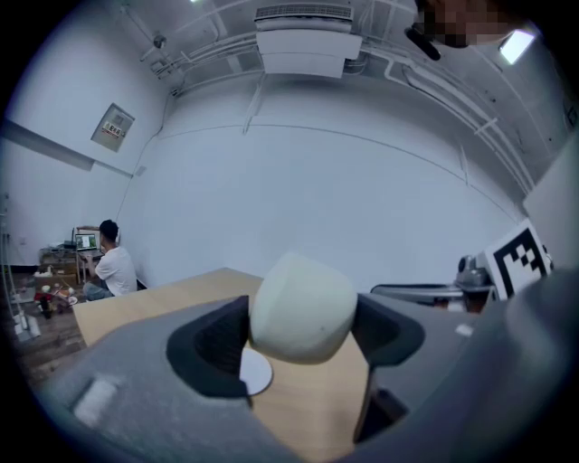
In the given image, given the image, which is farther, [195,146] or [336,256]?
[195,146]

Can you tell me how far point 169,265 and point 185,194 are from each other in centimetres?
67.8

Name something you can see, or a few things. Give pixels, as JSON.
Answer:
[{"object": "plate", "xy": [255, 372]}, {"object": "wooden counter", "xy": [155, 303]}]

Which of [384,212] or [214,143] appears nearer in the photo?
[384,212]

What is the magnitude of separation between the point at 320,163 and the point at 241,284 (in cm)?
102.7

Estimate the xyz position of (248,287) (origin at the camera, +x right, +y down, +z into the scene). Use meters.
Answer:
(-0.257, 0.338, 0.755)

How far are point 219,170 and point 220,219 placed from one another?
432 mm

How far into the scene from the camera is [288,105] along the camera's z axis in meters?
1.06

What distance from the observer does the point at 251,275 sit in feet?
3.15

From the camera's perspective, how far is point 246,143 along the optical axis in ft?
3.41

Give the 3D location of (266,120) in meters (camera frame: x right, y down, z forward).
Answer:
(-0.233, -1.012, 1.050)

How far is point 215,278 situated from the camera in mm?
742

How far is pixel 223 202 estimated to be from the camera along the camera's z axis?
1012 mm

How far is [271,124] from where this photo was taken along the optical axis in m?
1.04

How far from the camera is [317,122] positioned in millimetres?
1018

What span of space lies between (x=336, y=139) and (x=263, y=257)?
1.12 meters

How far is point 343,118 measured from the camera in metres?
1.01

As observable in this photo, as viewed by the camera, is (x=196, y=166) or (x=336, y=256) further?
(x=196, y=166)
